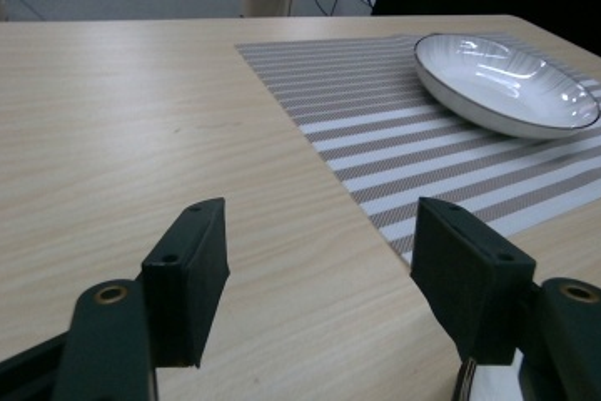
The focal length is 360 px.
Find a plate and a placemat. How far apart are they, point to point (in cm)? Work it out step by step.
Plate: at (496, 84), depth: about 41.5 cm
Placemat: at (403, 152), depth: about 29.7 cm
Offset in the image plane: about 17.2 cm
Depth offset = 41.5 - 29.7 = 11.8 cm
Distance = sqrt(offset in the image plane^2 + depth offset^2) = sqrt(17.2^2 + 11.8^2) = 20.9 cm
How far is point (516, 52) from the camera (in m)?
0.413
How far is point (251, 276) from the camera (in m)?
0.196
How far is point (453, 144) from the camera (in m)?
0.318
